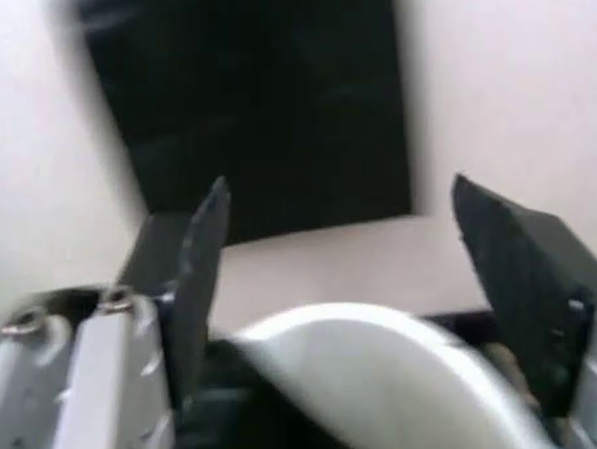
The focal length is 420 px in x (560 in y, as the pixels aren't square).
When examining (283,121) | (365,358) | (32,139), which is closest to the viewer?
(365,358)

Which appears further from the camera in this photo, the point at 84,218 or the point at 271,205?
the point at 84,218

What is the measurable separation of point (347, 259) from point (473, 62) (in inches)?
8.94

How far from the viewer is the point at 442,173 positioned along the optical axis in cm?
44.8

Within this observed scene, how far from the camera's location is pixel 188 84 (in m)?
0.400

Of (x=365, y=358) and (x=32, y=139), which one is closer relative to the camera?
(x=365, y=358)

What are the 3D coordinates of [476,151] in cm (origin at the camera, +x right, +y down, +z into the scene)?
(18.3, -5.7, 42.9)

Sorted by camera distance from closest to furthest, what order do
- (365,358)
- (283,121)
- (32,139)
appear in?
(365,358) < (283,121) < (32,139)

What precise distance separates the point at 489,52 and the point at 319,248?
0.822 feet

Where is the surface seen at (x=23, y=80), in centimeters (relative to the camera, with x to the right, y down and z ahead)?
(-31.1, -12.2, 46.5)

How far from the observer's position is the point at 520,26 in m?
0.364

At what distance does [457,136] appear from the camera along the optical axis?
42.4 centimetres

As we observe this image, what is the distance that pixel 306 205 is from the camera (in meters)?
0.448

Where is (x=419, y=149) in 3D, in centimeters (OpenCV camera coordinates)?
(12.7, -6.0, 43.8)

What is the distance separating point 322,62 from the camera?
0.374 meters

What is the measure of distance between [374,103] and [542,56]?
154 millimetres

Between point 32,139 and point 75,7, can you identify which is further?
point 32,139

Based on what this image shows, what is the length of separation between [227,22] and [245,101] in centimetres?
5.9

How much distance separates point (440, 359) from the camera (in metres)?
0.270

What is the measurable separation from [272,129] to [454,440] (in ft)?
0.839

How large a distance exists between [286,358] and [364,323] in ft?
0.221

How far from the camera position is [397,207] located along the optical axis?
0.429 meters

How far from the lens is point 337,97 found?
0.387 m
